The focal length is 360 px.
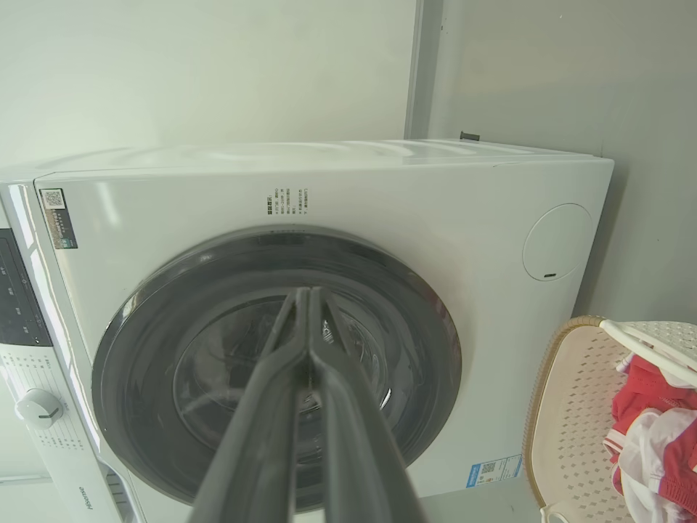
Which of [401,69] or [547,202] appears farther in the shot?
[401,69]

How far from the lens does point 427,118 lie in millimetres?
1047

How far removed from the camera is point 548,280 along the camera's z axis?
51.2 centimetres

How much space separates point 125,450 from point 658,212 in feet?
2.484

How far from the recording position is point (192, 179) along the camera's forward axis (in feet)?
1.249

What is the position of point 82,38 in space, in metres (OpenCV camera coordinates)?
(-0.608, -0.513, 0.795)

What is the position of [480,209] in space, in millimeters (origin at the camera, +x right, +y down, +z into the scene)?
(164, -64, 458)

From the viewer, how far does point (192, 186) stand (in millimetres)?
382

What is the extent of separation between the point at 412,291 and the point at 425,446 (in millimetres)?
271

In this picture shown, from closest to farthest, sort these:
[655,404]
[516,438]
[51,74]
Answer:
[655,404]
[516,438]
[51,74]

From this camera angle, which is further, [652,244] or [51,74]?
[51,74]

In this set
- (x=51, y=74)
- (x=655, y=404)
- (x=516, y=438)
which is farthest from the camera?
(x=51, y=74)

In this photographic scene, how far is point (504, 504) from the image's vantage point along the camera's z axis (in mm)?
797

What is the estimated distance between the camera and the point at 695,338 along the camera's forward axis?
34.7 cm

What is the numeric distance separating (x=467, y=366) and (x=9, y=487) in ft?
5.136

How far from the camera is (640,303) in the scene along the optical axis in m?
0.473

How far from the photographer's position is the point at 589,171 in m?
0.472

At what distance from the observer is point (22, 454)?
3.502 feet

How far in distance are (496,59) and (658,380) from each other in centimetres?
66.6

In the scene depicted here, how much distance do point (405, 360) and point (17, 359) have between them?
54.6cm

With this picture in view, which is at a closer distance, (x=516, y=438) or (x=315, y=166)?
(x=315, y=166)

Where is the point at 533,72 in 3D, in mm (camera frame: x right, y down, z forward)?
(328, -336, 670)

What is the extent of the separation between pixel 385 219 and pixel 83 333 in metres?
0.395
